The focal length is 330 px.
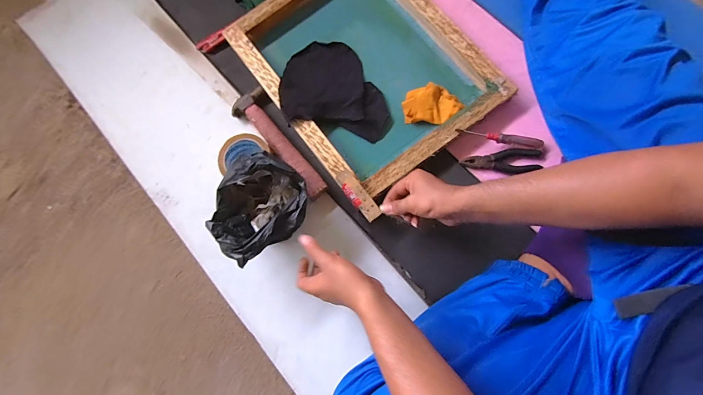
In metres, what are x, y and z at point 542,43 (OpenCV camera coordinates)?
(0.353, -0.285, 0.604)

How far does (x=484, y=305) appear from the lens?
50.6 centimetres

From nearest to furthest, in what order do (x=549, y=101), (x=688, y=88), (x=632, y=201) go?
(x=632, y=201)
(x=688, y=88)
(x=549, y=101)

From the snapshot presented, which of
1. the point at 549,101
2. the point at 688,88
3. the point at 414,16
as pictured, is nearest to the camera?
the point at 688,88

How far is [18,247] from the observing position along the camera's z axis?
0.656 m

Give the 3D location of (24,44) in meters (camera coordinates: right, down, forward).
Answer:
(-0.737, -0.345, 0.735)

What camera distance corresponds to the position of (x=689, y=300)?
0.351 meters

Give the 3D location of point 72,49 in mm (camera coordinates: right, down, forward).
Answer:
(-602, -320, 705)

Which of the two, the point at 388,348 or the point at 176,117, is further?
the point at 176,117

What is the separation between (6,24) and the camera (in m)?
0.744

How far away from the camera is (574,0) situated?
22.32 inches

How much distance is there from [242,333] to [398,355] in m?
0.351

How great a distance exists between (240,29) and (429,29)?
0.386 meters

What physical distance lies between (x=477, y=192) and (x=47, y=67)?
3.069ft

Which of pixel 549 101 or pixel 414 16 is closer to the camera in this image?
pixel 549 101

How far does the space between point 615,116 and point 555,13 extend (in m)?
0.238

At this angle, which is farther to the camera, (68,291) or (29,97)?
(29,97)

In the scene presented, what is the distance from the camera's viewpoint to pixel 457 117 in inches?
23.83

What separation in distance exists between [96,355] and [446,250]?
2.222 ft

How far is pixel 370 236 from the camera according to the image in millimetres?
609

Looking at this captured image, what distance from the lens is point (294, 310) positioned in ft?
1.976

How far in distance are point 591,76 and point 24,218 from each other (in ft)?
3.564

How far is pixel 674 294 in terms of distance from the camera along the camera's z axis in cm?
36.6
